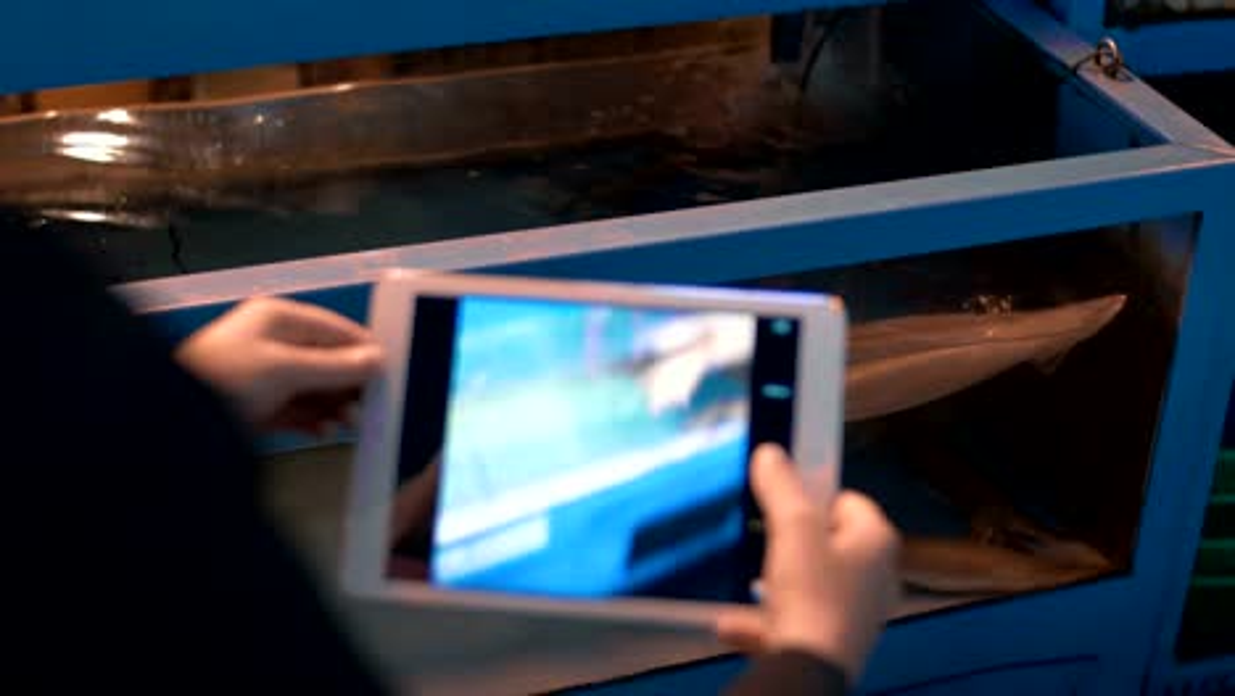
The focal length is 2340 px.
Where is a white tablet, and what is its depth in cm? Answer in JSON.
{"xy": [581, 441], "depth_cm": 120.3}
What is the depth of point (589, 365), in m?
1.194
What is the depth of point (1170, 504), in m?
1.591
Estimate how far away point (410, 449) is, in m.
1.163
